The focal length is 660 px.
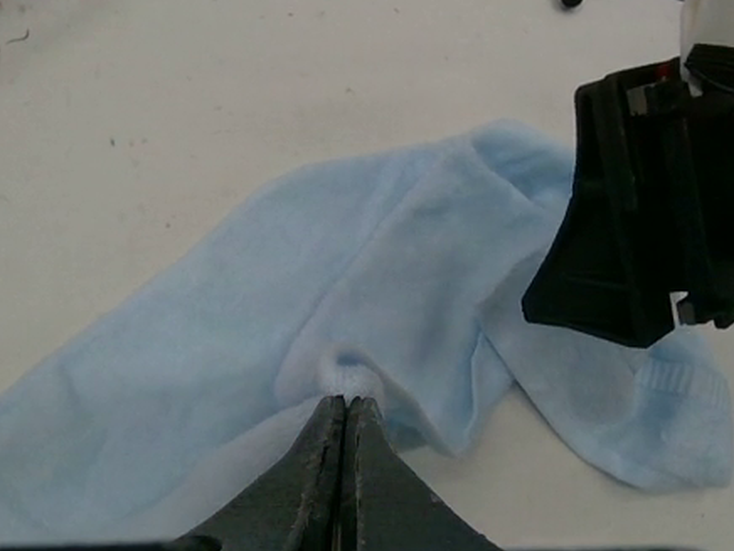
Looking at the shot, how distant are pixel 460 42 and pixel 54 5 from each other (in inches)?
11.00

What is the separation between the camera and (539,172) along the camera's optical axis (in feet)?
1.39

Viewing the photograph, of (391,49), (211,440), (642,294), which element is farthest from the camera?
(391,49)

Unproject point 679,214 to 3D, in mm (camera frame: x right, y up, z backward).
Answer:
(109, 21, -226)

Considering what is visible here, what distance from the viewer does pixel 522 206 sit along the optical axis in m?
0.42

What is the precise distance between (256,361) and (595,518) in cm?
21.9

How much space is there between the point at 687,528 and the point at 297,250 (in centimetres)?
29.4

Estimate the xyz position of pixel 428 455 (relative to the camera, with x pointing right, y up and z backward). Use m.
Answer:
(0.035, -0.102, -0.367)

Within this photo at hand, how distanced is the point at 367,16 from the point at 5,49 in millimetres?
240

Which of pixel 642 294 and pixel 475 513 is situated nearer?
pixel 642 294

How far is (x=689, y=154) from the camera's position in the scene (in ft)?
0.71

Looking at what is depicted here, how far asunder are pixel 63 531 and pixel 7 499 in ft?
0.10

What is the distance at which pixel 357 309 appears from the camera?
39.0cm

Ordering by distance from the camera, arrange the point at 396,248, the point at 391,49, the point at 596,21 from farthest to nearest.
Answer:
the point at 596,21, the point at 391,49, the point at 396,248

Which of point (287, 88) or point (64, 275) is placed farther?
point (287, 88)

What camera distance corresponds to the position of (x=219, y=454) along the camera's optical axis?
343mm

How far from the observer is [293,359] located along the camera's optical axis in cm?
36.8

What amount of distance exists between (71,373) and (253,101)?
204 millimetres

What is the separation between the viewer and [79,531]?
12.36 inches

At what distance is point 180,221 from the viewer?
0.39 meters

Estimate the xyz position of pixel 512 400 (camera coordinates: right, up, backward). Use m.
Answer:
(0.089, -0.076, -0.396)

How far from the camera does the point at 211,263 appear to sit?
1.256ft

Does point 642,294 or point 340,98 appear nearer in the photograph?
point 642,294
